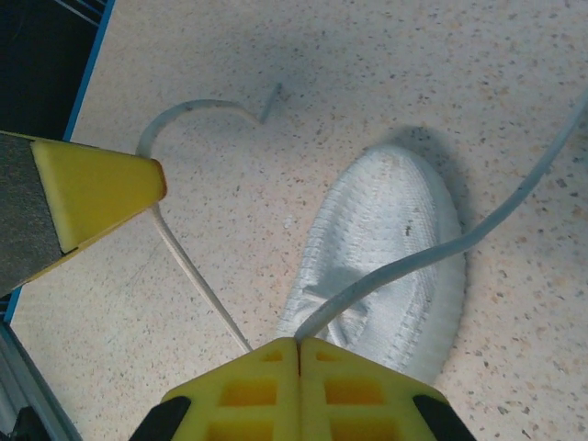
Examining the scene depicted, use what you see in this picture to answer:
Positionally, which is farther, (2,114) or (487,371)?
(2,114)

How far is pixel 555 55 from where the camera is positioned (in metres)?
0.19

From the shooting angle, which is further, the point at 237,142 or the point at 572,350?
the point at 237,142

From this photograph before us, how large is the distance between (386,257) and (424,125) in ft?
0.29

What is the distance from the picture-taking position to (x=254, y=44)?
331 mm

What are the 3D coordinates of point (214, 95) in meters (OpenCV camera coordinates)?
(-0.079, -0.127, 0.352)

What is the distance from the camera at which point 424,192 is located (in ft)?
0.61

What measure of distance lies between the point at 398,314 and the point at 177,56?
1.238 ft

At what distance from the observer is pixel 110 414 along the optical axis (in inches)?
13.89

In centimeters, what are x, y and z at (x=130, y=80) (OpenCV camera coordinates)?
(-21.6, -18.8, 46.6)

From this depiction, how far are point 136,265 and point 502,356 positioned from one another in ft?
1.10

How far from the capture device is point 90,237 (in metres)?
0.11

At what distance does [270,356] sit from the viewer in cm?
8.1

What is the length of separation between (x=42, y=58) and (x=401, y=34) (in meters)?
0.57

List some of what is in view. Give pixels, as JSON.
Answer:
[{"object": "lace", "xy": [441, 248]}, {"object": "shoe", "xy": [386, 258]}]

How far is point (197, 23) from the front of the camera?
1.297 feet

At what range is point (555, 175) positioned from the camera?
0.578 ft

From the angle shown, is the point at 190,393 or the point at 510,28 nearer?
the point at 190,393
